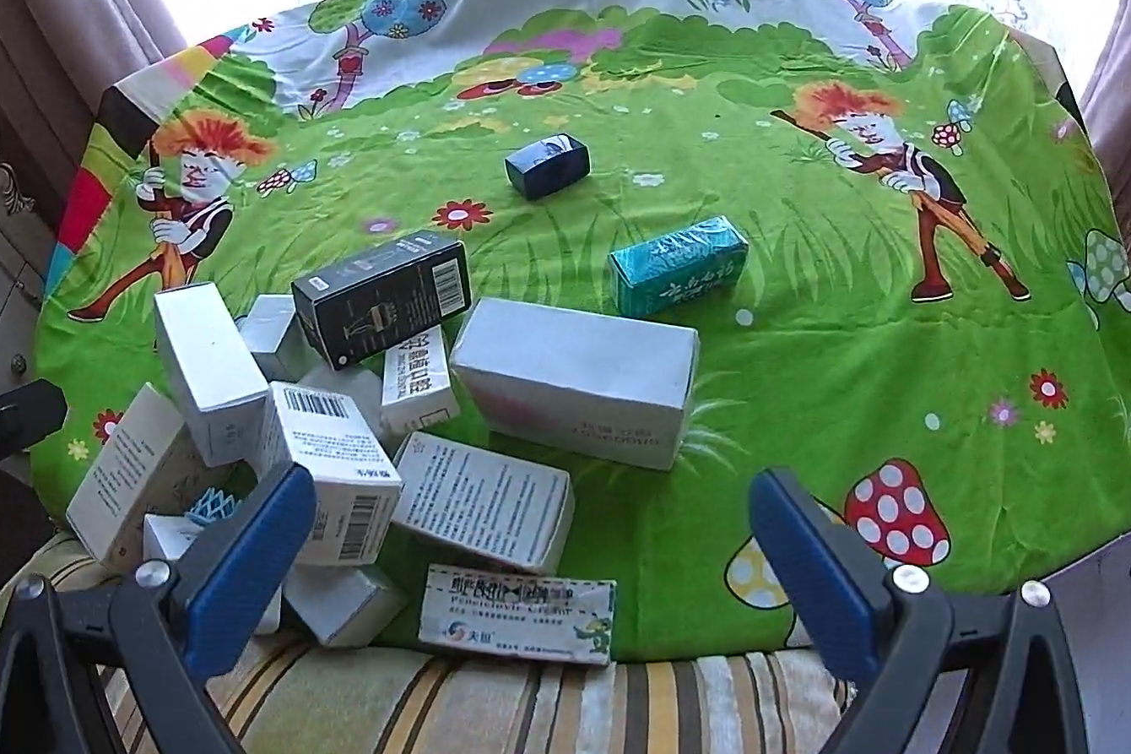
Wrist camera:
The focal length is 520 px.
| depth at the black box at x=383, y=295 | 23.9 cm |
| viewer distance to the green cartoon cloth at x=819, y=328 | 24.8 cm |
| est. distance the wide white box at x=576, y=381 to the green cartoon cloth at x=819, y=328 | 15.5 cm |
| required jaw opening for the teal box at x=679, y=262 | 3.4 cm |
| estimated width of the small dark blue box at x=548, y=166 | 3.6 cm |
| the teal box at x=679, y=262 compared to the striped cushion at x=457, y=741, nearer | the striped cushion |
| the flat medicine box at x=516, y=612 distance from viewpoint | 16.9 cm |
